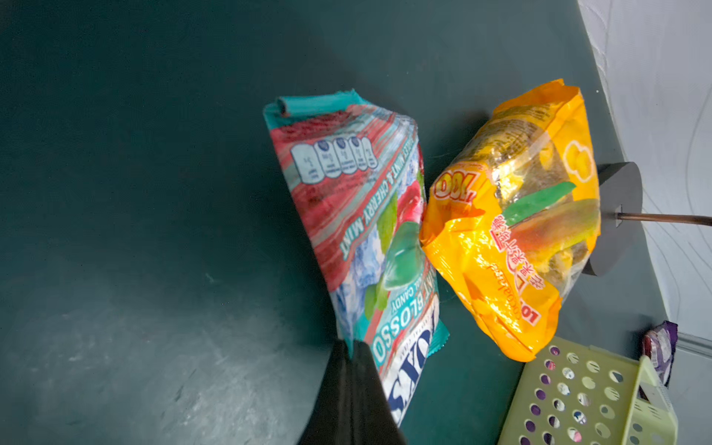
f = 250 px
camera to the spot at pixel 246,256 distance pls
=> 13.0 cm.
Give me the difference in range between the spot at pixel 483,415 and the spot at pixel 236,312, the first being farther.
=> 11.1 cm.
Given the spot at pixel 544,198 and the spot at pixel 613,328, return the one closer to the camera.
=> The spot at pixel 544,198.
For the log: distance between the spot at pixel 236,312 and the spot at pixel 557,125?
=> 22.7 cm.
I'm wondering how far the spot at pixel 246,256 is from the spot at pixel 613,328.
=> 57.6 cm.
What's the camera's distance to the spot at pixel 417,231?
=> 14.7 cm.
How far does the camera sit from the spot at pixel 557,125?
=> 16.7 cm.
